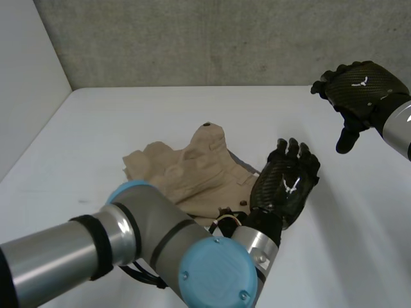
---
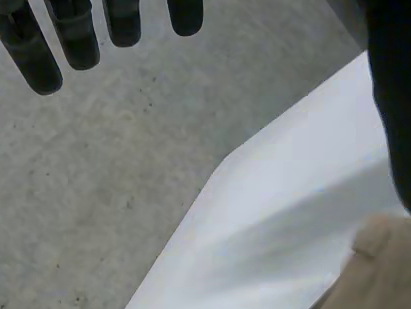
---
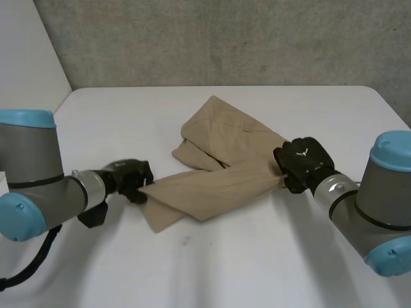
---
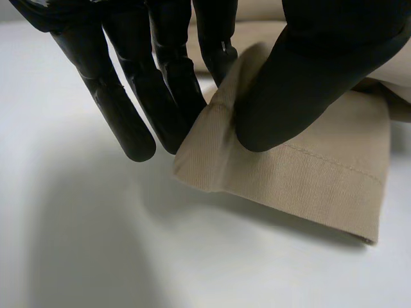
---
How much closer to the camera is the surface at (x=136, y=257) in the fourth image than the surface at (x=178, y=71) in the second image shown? 753 millimetres
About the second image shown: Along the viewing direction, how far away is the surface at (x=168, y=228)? 797 millimetres
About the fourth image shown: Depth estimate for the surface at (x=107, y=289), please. 219 millimetres
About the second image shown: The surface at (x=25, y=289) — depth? 623 millimetres
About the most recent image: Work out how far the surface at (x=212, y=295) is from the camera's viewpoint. 226 millimetres
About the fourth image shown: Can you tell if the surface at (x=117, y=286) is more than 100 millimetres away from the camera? yes
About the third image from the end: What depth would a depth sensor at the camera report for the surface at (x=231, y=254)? 438 millimetres
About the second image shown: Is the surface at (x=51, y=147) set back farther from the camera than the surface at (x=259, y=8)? no
